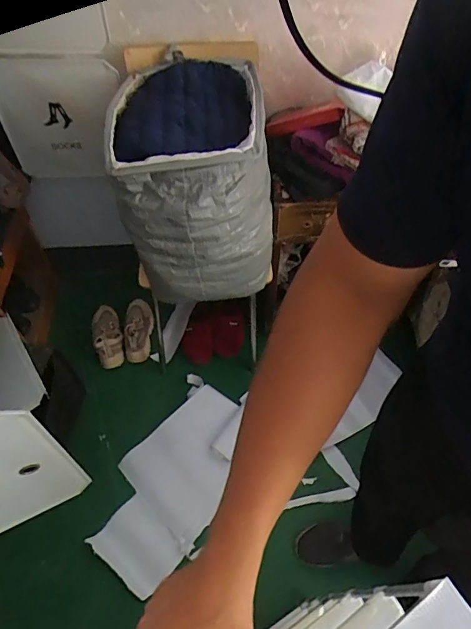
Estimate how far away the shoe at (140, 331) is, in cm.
155.2
